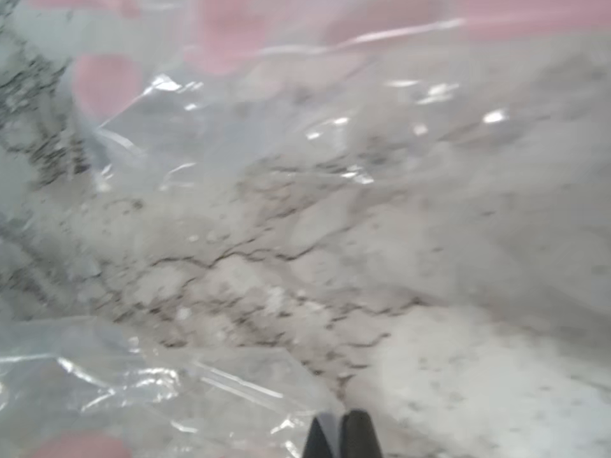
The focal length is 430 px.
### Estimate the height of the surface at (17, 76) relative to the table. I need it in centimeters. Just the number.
0.0

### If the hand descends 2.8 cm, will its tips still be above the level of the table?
Yep.

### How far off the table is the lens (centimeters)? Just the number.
12.8

